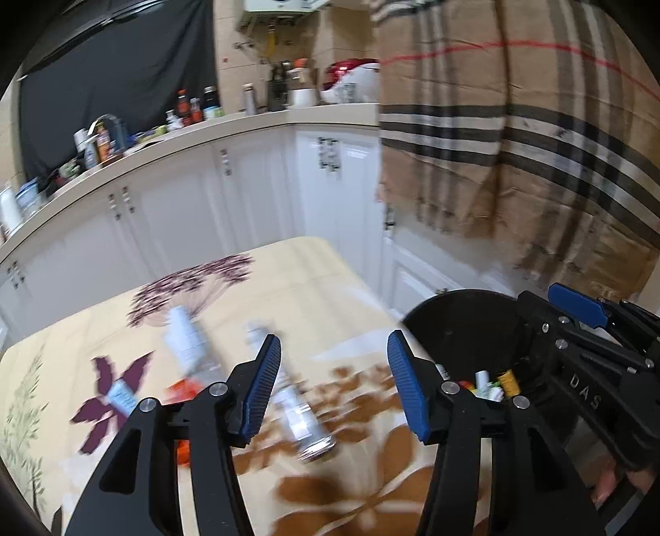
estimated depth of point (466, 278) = 527 millimetres
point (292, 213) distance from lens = 1199 millimetres
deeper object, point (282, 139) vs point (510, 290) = Point (282, 139)
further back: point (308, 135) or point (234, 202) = Point (234, 202)
